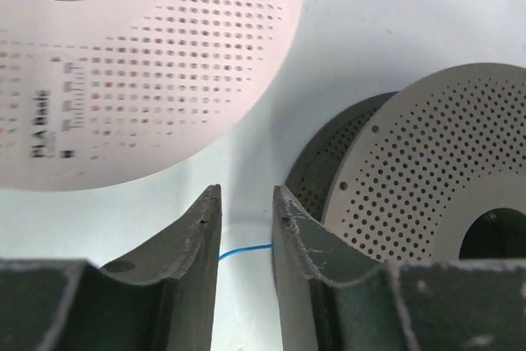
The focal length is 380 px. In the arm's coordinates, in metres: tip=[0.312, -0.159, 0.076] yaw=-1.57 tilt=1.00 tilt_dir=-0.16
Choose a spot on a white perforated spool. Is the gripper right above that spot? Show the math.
White perforated spool: pixel (100, 83)
Where the gripper would land: (245, 197)
Offset right in the picture ≈ -0.056 m
Offset up in the picture ≈ 0.042 m
Picture right, in the arm's axes = (cos(yaw), sin(yaw)) = (cos(-1.57), sin(-1.57)) = (0.001, -1.000)
Picture up, in the arm's axes = (-sin(yaw), cos(yaw)) = (1.000, 0.001)
Move = offset right × picture right + offset up × picture up = -0.056 × (0.001, -1.000) + 0.042 × (1.000, 0.001) = (0.042, 0.056) m
New position = tip + move = (0.312, -0.159) + (0.042, 0.056) = (0.354, -0.103) m
Distance to move = √(0.042² + 0.056²) = 0.070 m
Lined up (within 0.02 m)? 0.070 ≥ 0.02, so no
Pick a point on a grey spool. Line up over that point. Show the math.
Grey spool: pixel (485, 142)
Where the gripper would land: (245, 197)
Offset right in the picture ≈ 0.120 m
Offset up in the picture ≈ 0.025 m
Picture right, in the arm's axes = (cos(yaw), sin(yaw)) = (cos(-1.57), sin(-1.57)) = (0.001, -1.000)
Picture up, in the arm's axes = (-sin(yaw), cos(yaw)) = (1.000, 0.001)
Move = offset right × picture right + offset up × picture up = 0.120 × (0.001, -1.000) + 0.025 × (1.000, 0.001) = (0.025, -0.120) m
New position = tip + move = (0.312, -0.159) + (0.025, -0.120) = (0.337, -0.279) m
Distance to move = √(0.025² + (-0.120)²) = 0.123 m
Lined up to begin with (within 0.02 m)? 0.123 ≥ 0.02, so no
